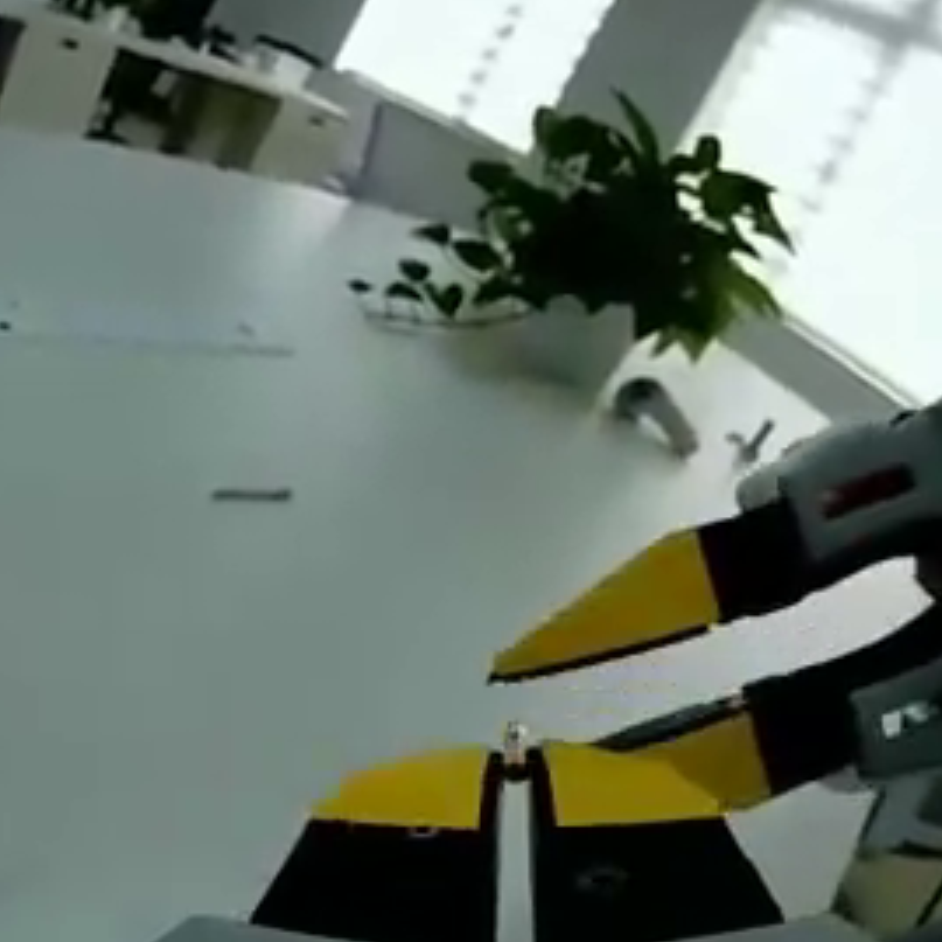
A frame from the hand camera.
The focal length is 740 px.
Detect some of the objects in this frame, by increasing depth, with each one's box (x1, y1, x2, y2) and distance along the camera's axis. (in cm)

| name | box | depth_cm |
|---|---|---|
| green potted plant | [350, 95, 788, 385] | 84.9 |
| gray metal cylinder | [613, 378, 700, 459] | 92.1 |
| white cabinet | [249, 98, 350, 186] | 307.9 |

